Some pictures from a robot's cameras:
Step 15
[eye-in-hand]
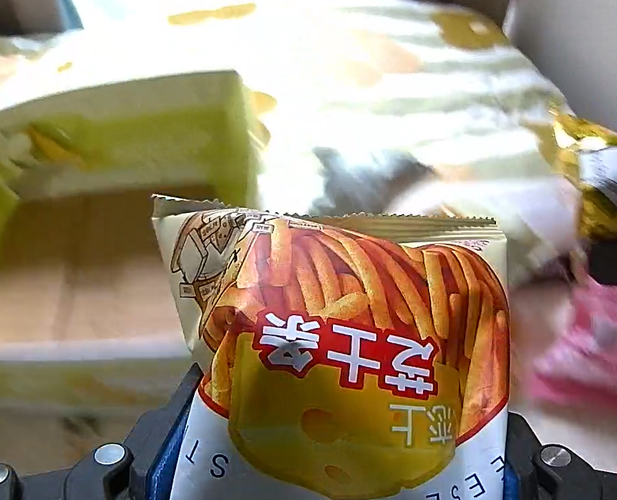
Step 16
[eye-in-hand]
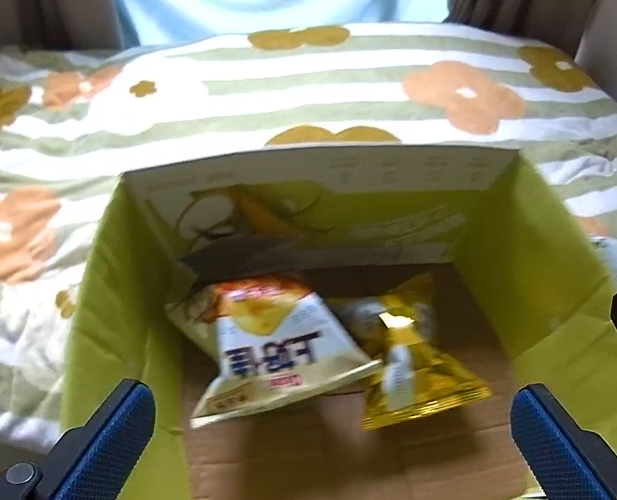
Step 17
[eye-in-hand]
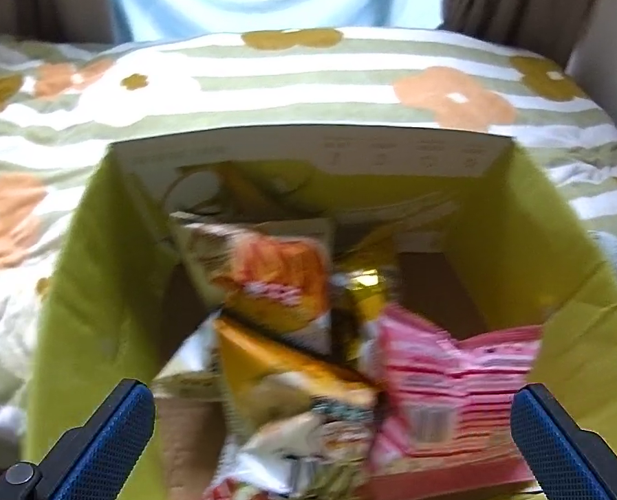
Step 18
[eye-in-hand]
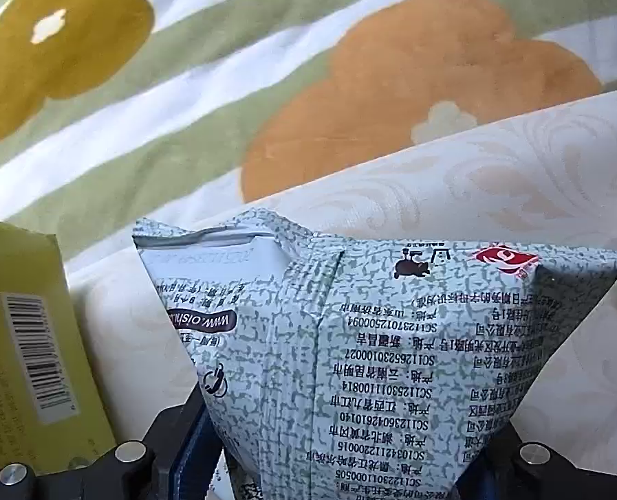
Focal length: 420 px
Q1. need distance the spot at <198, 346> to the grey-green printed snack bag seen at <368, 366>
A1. It's about 34 millimetres.

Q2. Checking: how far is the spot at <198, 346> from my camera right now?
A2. I'd say 81 millimetres.

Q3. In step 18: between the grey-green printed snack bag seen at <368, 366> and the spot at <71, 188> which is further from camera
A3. It would be the spot at <71, 188>.

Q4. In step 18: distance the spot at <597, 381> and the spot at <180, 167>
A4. About 313 millimetres apart.

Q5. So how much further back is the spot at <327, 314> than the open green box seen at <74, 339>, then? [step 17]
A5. Around 64 millimetres deeper.

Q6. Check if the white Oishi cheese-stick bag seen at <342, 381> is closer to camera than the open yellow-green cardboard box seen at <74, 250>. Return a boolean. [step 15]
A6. true

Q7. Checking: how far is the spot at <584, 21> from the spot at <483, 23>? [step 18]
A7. They're about 106 millimetres apart.

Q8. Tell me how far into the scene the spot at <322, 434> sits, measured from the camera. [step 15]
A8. Around 77 millimetres.

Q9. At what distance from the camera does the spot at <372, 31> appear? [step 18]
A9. About 311 millimetres from the camera.

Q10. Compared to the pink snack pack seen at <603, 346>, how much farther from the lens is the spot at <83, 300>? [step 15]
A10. By about 80 millimetres.

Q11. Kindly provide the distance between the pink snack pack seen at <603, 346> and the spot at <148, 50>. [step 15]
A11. Looks like 1087 millimetres.

